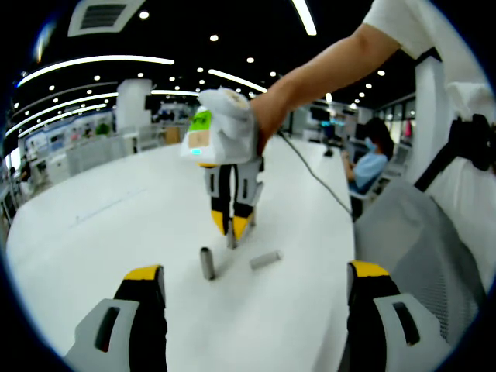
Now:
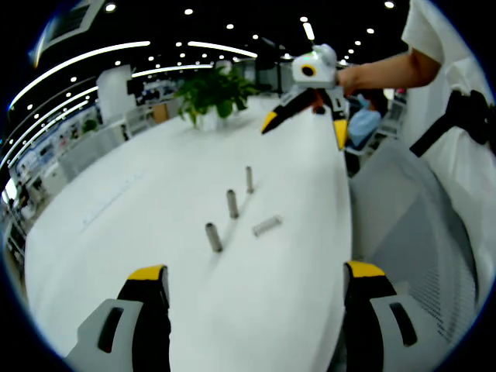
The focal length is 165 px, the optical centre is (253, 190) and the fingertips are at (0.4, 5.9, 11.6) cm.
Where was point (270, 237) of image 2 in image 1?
[268, 271]
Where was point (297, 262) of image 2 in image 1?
[294, 299]
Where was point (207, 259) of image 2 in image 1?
[198, 284]
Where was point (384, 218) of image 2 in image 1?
[389, 257]
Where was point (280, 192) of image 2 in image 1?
[282, 229]
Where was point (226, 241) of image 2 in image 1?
[221, 270]
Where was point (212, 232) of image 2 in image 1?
[207, 258]
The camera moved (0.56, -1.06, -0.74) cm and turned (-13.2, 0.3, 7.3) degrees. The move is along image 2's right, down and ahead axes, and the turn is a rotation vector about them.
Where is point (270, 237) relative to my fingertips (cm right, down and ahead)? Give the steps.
Match in image 1: (268, 271)
Lens distortion: too large to triangulate
Estimated depth ≈ 25.5 cm
Right of the camera ≈ 2.7 cm
Down from the camera ≈ 7.5 cm
Offset = (right, down, depth) - fingertips = (2.7, 7.5, 25.5) - (0.4, 5.9, 11.6) = (2.3, 1.6, 13.9) cm
Between the fingers? no
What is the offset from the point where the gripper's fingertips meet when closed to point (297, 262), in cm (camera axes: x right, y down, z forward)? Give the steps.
Match in image 1: (294, 299)
Lens distortion: too large to triangulate
Estimated depth ≈ 21.6 cm
Right of the camera ≈ 6.4 cm
Down from the camera ≈ 10.4 cm
Offset = (right, down, depth) - fingertips = (6.4, 10.4, 21.6) - (0.4, 5.9, 11.6) = (6.0, 4.5, 10.0) cm
Between the fingers? no
